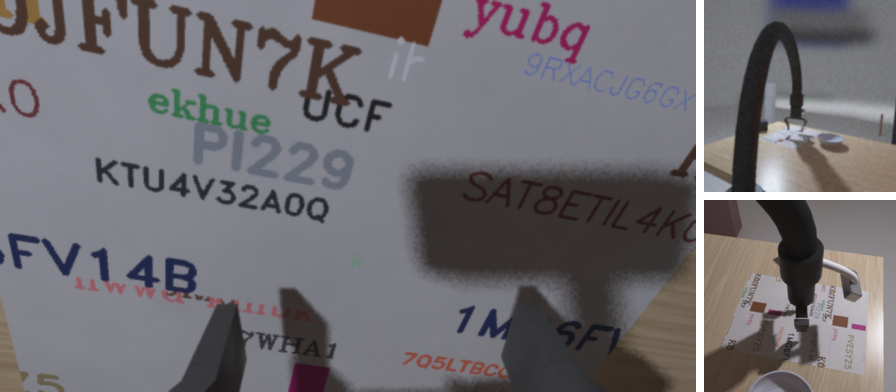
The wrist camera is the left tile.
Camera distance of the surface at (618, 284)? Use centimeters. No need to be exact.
14 cm
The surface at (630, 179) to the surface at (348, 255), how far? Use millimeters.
84 mm
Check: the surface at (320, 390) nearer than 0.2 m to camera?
Yes
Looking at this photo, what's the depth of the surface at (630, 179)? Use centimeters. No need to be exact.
12 cm
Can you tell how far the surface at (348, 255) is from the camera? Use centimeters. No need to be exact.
13 cm
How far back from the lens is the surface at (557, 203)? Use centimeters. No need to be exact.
12 cm
